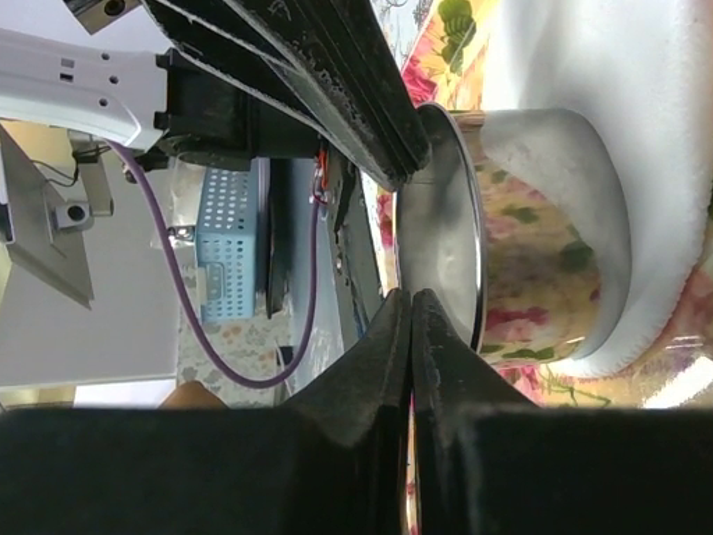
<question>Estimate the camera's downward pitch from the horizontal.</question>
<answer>12 degrees</answer>
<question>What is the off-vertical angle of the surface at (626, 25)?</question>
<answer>85 degrees</answer>
